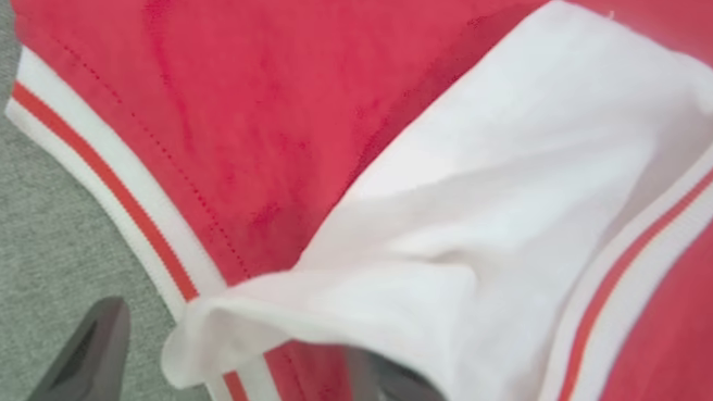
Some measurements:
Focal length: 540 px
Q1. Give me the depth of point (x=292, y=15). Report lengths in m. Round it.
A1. approximately 0.14 m

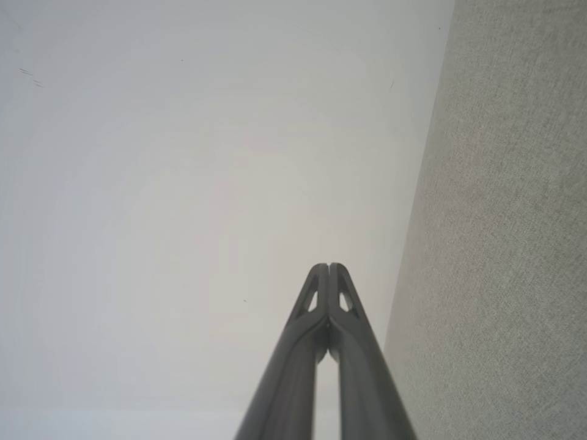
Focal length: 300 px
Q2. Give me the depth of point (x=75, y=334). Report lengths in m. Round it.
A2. approximately 0.72 m

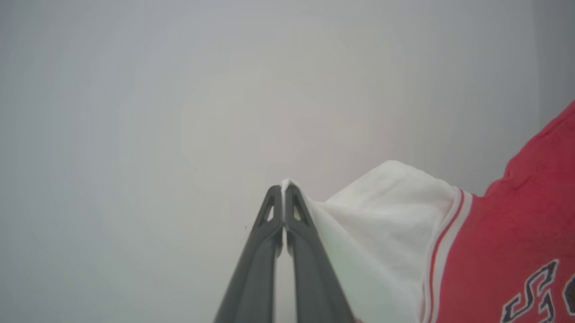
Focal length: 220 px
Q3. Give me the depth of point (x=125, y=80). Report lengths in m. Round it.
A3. approximately 0.37 m

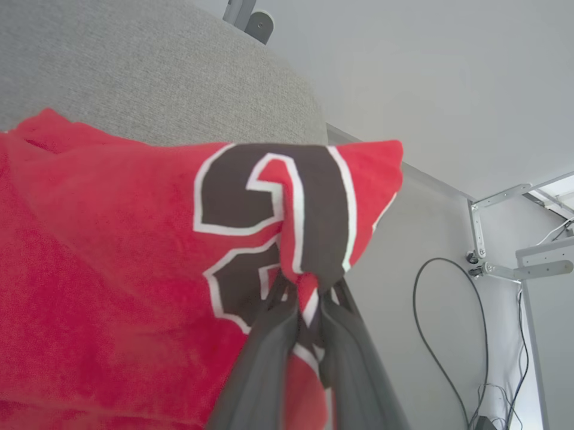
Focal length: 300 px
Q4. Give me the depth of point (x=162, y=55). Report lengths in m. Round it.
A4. approximately 0.27 m

